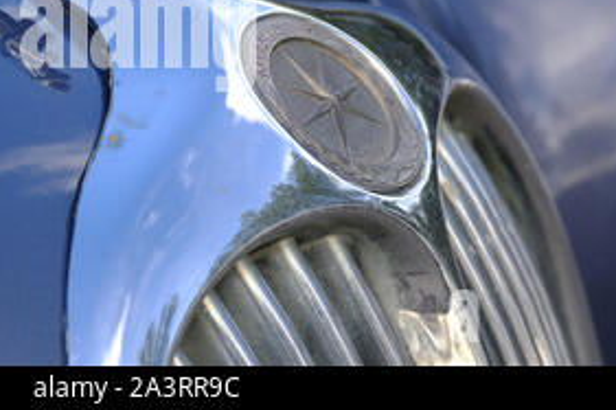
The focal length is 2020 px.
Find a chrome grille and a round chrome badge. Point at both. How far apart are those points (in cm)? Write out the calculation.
Chrome grille: pixel (354, 301), depth: about 86.2 cm
Round chrome badge: pixel (336, 101), depth: about 88.5 cm
Difference in the image plane: about 8.5 cm
Depth difference = 88.5 - 86.2 = 2.3 cm
Total distance = sqrt(difference in the image plane^2 + depth difference^2) = sqrt(8.5^2 + 2.3^2) = 8.8 cm
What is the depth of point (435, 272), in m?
0.89
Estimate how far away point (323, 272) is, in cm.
85.6
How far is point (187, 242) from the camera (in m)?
0.81
